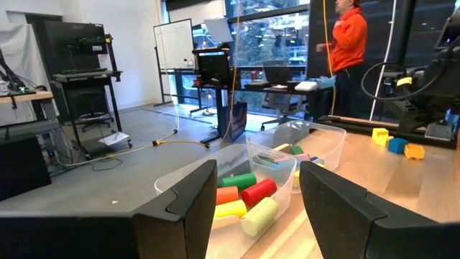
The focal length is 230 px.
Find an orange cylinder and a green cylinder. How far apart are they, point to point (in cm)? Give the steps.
Orange cylinder: at (227, 193), depth ≈ 37.8 cm
Green cylinder: at (243, 180), depth ≈ 41.1 cm
Gap in the image plane ≈ 3.0 cm
Depth gap = 41.1 - 37.8 = 3.3 cm
Distance = sqrt(gap in the image plane^2 + depth gap^2) = sqrt(3.0^2 + 3.3^2) = 4.5 cm
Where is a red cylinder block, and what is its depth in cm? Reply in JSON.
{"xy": [261, 191], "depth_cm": 38.5}
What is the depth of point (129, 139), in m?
3.038
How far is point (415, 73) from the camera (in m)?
0.494
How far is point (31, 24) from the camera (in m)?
3.255
